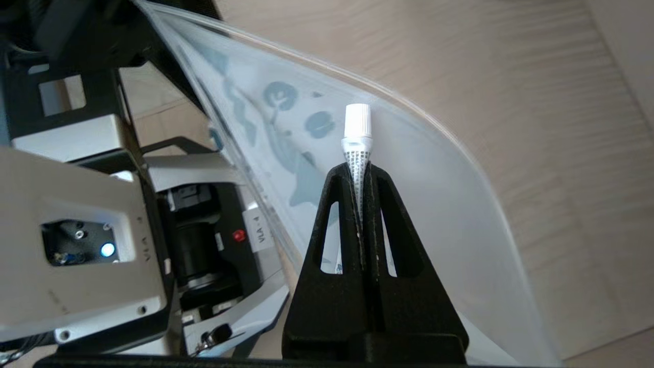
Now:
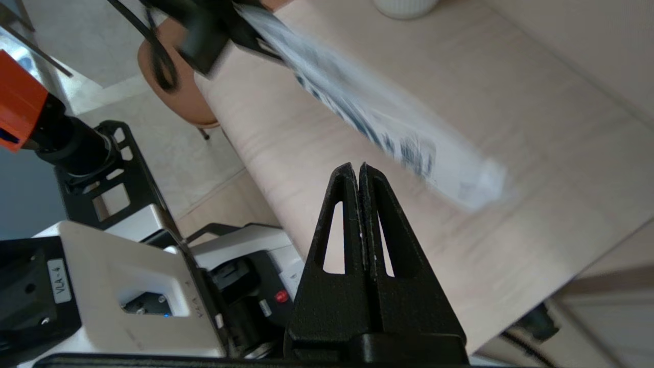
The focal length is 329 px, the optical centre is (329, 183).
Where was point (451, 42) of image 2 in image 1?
[526, 46]
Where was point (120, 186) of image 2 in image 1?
[77, 78]
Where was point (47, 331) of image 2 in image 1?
out of view
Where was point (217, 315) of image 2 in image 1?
[167, 259]
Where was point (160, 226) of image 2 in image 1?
[119, 144]
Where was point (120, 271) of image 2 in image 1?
[55, 208]
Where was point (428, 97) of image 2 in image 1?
[477, 109]
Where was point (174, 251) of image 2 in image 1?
[131, 179]
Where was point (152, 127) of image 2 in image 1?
out of view
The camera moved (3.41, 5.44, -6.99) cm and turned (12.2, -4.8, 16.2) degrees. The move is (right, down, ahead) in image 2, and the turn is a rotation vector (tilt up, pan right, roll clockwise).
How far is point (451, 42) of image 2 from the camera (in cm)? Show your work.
In image 1: (526, 46)
Lens distortion: small
Without the rotation = (526, 46) rotated by (-12.2, 4.8, -16.2) degrees = (511, 67)
Disparity in x = 511 - 451 = 60 px
Pixels from centre = 511 - 329 = 182 px
Depth = (focal length * move right - pixels from centre * move ahead) / disparity = (329 * 3.41 - 182 * (-6.99)) / 60 = (1121.89 - (-1272.18)) / 60 = 2394.07 / 60 = 39.9 cm
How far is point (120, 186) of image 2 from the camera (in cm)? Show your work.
In image 1: (77, 78)
Lens distortion: small
Without the rotation = (77, 78) rotated by (-12.2, 4.8, -16.2) degrees = (115, 218)
Disparity in y = 218 - 186 = 32 px
Pixels from centre = 218 - 183 = 35 px
Depth = (focal length * move down - pixels from centre * move ahead) / disparity = (329 * 5.44 - 35 * (-6.99)) / 32 = (1789.76 - (-244.65)) / 32 = 2034.41 / 32 = 63.6 cm
